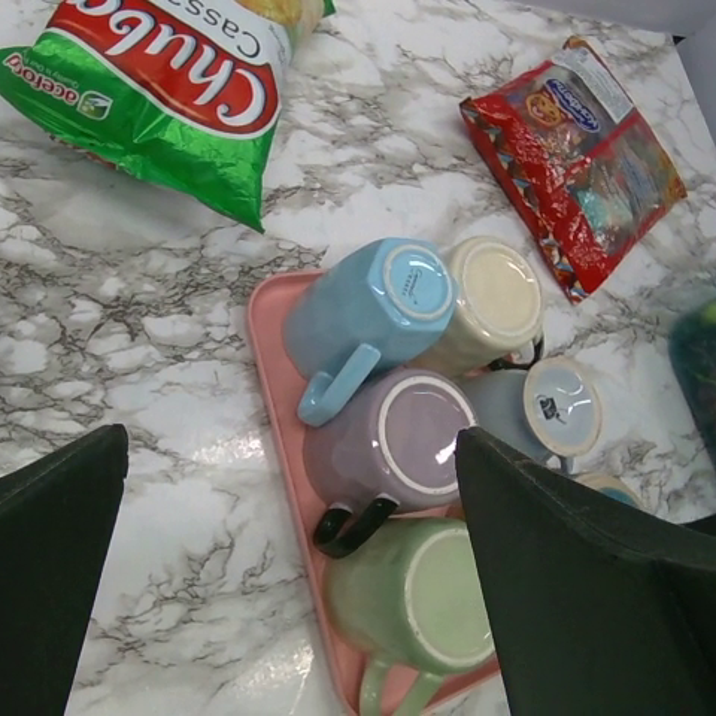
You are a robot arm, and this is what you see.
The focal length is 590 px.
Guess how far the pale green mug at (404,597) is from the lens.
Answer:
It's about 12.0 in away.
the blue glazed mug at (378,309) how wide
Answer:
My estimate is 2.8 in.
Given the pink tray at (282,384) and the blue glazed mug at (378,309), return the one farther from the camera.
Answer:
The pink tray is the farther one.
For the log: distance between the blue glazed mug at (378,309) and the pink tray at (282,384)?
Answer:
Looks like 4.2 in.
